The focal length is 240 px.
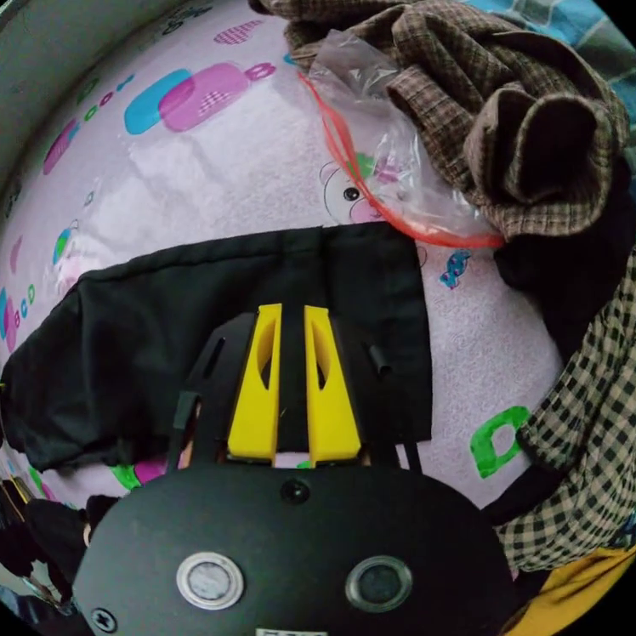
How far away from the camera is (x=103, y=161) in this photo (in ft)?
0.70

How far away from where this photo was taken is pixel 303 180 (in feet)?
0.68

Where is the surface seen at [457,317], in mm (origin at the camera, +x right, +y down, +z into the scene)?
(131, 1, 203)

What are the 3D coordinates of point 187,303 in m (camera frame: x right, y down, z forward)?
(-0.123, -0.012, 0.203)

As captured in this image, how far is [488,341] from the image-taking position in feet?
0.66

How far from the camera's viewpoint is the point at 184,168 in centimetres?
21.0

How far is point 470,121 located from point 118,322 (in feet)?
1.28

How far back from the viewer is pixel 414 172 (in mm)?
173

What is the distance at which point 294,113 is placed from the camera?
0.20m

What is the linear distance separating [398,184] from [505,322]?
6.80 inches

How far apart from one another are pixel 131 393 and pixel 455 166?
0.39 metres

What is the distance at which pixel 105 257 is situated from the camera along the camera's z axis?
0.722 ft

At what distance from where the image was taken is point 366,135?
0.19 metres

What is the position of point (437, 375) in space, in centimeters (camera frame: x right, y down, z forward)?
(11.2, 5.4, 20.6)

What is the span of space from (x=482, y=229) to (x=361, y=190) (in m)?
0.11

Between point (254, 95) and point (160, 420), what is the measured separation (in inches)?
15.69

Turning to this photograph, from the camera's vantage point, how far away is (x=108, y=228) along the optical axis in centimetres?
21.8

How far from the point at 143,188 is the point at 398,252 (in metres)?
0.30
